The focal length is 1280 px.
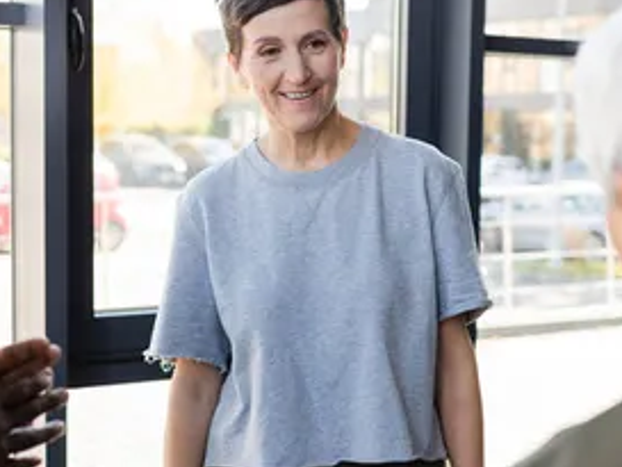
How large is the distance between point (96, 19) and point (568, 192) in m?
1.21

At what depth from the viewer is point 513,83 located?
9.62 feet

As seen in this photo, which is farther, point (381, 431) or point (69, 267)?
point (69, 267)

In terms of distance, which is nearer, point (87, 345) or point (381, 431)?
point (381, 431)

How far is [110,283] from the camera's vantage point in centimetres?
249

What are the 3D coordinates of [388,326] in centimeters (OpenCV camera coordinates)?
(11, 14, 186)

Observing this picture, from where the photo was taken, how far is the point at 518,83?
2948 mm

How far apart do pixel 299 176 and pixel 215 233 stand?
15 cm

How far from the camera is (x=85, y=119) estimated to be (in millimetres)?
2404

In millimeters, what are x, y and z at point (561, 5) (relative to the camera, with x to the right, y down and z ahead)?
(594, -540, 3043)

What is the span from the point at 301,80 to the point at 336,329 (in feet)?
1.20

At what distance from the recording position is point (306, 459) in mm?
1828

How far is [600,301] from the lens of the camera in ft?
10.3

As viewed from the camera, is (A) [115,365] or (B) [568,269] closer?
(A) [115,365]

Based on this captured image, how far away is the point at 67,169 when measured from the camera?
2353 millimetres

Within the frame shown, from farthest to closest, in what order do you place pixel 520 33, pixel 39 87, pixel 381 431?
1. pixel 520 33
2. pixel 39 87
3. pixel 381 431

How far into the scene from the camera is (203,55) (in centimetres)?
257

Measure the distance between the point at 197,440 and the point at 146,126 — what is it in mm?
783

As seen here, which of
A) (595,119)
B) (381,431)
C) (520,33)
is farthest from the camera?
(520,33)

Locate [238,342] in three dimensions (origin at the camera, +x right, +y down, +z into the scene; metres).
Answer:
(-0.11, 0.16, 1.89)

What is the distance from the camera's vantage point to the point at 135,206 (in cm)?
251

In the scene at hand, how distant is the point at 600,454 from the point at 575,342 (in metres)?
2.38

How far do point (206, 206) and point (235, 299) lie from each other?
151 mm
